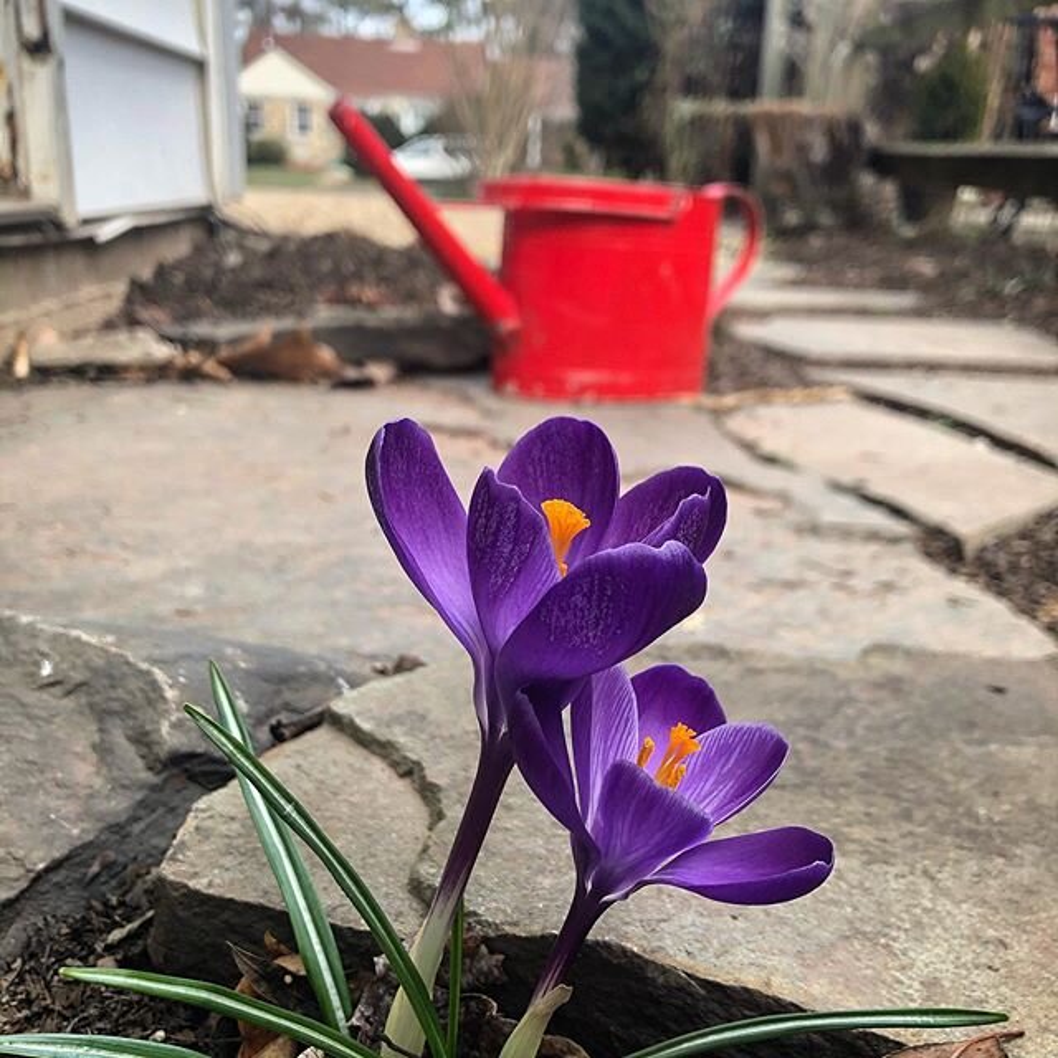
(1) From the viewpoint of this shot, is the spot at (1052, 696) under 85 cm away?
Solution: Yes
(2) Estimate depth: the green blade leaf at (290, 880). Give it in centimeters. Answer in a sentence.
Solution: Judging by eye, the green blade leaf at (290, 880) is 37.3 cm from the camera.
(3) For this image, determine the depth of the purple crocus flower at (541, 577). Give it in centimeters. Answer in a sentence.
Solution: The estimated depth of the purple crocus flower at (541, 577) from the camera is 33.7 cm.
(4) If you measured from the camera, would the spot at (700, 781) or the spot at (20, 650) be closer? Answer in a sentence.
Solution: Of the spot at (700, 781) and the spot at (20, 650), the lower depth value goes to the spot at (700, 781).
